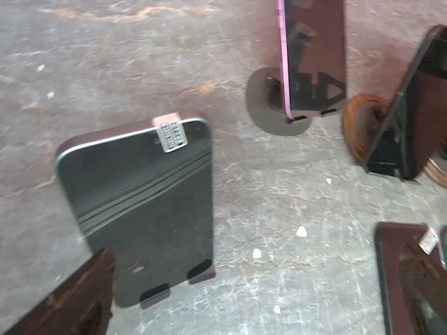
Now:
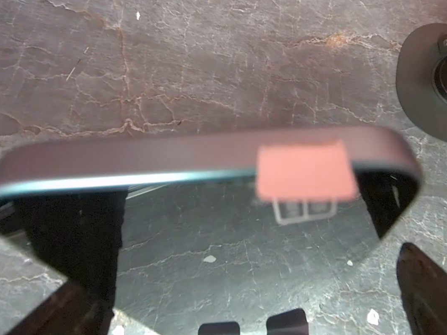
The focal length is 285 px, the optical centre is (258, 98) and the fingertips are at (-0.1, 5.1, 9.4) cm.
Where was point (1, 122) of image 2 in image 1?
out of view
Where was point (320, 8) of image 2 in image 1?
[191, 69]
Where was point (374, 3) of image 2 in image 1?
[225, 60]
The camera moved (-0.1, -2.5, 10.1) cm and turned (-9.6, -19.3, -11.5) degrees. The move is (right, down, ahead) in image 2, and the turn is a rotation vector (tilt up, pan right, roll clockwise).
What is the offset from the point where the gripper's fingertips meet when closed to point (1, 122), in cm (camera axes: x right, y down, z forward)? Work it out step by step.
Same point in image 1: out of view, so can't triangulate
Estimated depth: about 18.1 cm
Right of the camera = (x - centre x) * depth / focal length = (1 - 258) * 18.1 / 285 = -16.3 cm
Down from the camera = (y - centre y) * depth / focal length = (122 - 98) * 18.1 / 285 = 1.5 cm
Offset = (right, down, depth) - fingertips = (-16.3, 1.5, 18.1) - (-0.1, 5.1, 9.4) = (-16.2, -3.6, 8.7) cm
Between the fingers? no
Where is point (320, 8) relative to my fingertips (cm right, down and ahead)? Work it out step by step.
Same point in image 1: (191, 69)
Lens distortion: small
Without the rotation = (191, 69) rotated by (9.6, 19.3, 11.5) degrees = (299, 17)
Disparity in x = 299 - 320 = -21 px
Pixels from centre = 299 - 258 = 41 px
Depth = (focal length * move right - pixels from centre * move ahead) / disparity = (285 * (-0.1) - 41 * 10.1) / (-21) = (-28.5 - 414.1) / (-21) = -442.6 / (-21) = 21.1 cm
Right of the camera: about 4.6 cm
Down from the camera: about -6.2 cm
Offset = (right, down, depth) - fingertips = (4.6, -6.2, 21.1) - (-0.1, 5.1, 9.4) = (4.7, -11.3, 11.7) cm
Between the fingers? no
